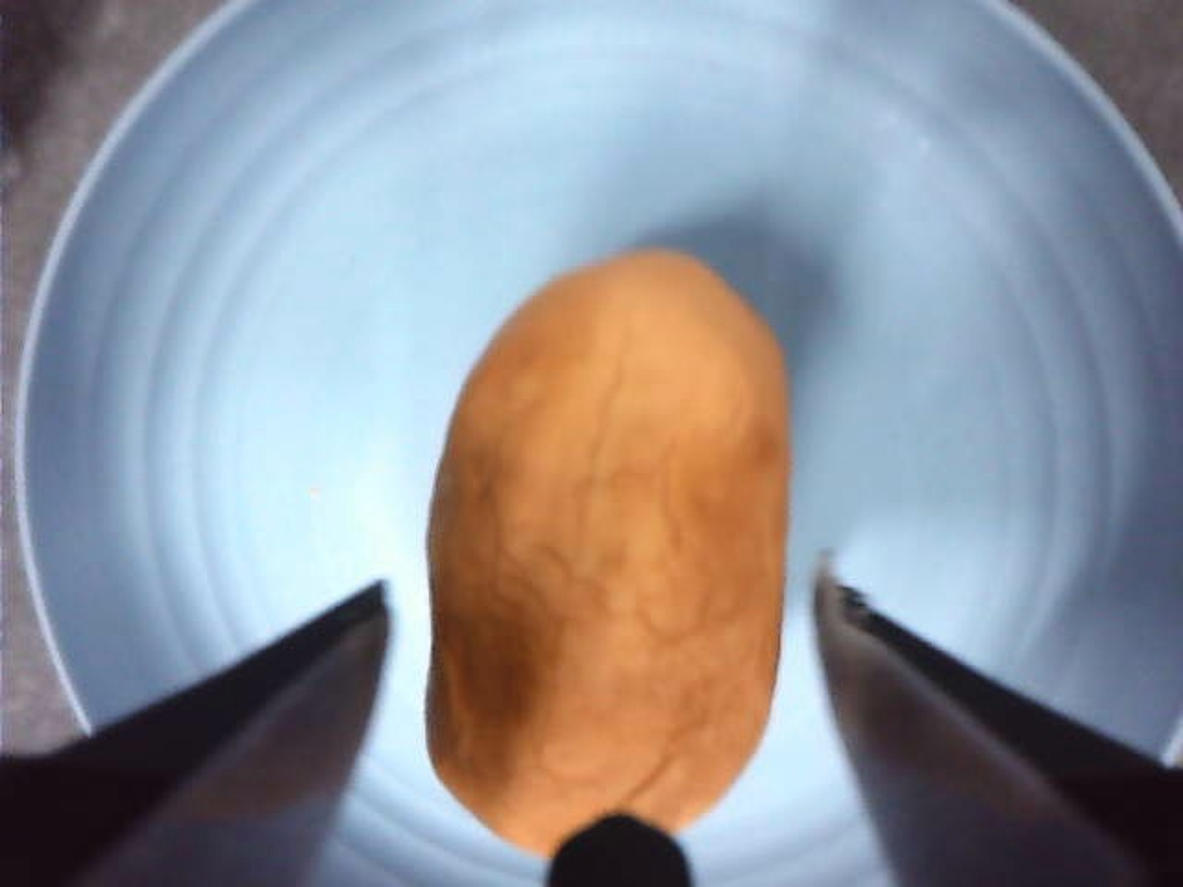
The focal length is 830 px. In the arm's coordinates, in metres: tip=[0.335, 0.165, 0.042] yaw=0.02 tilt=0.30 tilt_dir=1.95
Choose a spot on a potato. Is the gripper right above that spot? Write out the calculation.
Potato: pixel (610, 631)
Where the gripper would land: (605, 601)
Offset right in the picture: about 0.003 m
Offset up in the picture: about 0.005 m (as if seen from straight overhead; perspective puts the point's pixel below the landing spot)
Picture right, in the arm's axes = (cos(yaw), sin(yaw)) = (cos(0.02), sin(0.02)) = (1.000, 0.020)
Picture up, in the arm's axes = (-sin(yaw), cos(yaw)) = (-0.020, 1.000)
Move = offset right * picture right + offset up * picture up = 0.003 * (1.000, 0.020) + 0.005 * (-0.020, 1.000) = (0.003, 0.005) m
New position = tip + move = (0.335, 0.165) + (0.003, 0.005) = (0.338, 0.170) m
Length of the move = sqrt(0.003^2 + 0.005^2) = 0.006 m
Lined up (within 0.02 m)? 0.006 < 0.02, so yes
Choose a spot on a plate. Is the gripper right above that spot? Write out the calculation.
Plate: pixel (224, 370)
Where the gripper would land: (605, 601)
Offset right in the picture: about -0.075 m
Offset up in the picture: about 0.036 m
Picture right, in the arm's axes = (cos(yaw), sin(yaw)) = (cos(0.02), sin(0.02)) = (1.000, 0.020)
Picture up, in the arm's axes = (-sin(yaw), cos(yaw)) = (-0.020, 1.000)
Move = offset right * picture right + offset up * picture up = -0.075 * (1.000, 0.020) + 0.036 * (-0.020, 1.000) = (-0.076, 0.034) m
New position = tip + move = (0.335, 0.165) + (-0.076, 0.034) = (0.259, 0.199) m
Length of the move = sqrt((-0.076)^2 + 0.034^2) = 0.083 m
Lined up (within 0.02 m)? 0.083 >= 0.02, so no
